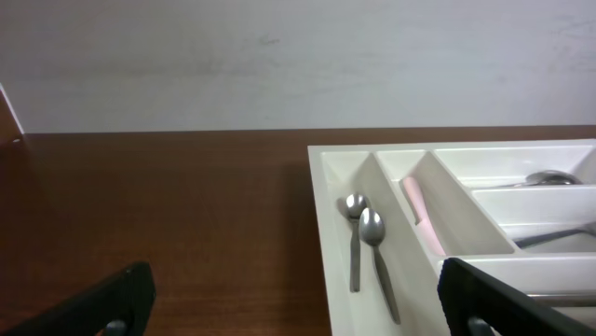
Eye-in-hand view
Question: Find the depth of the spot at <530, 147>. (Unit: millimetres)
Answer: 435mm

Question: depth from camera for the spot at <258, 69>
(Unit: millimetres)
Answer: 562mm

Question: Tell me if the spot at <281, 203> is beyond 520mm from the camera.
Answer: no

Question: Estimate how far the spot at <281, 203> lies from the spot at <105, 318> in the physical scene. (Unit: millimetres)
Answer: 337mm

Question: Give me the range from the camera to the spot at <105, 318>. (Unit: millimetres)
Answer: 72mm

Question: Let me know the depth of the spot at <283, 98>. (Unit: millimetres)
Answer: 590mm

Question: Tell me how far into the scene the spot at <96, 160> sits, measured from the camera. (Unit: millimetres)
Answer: 516mm

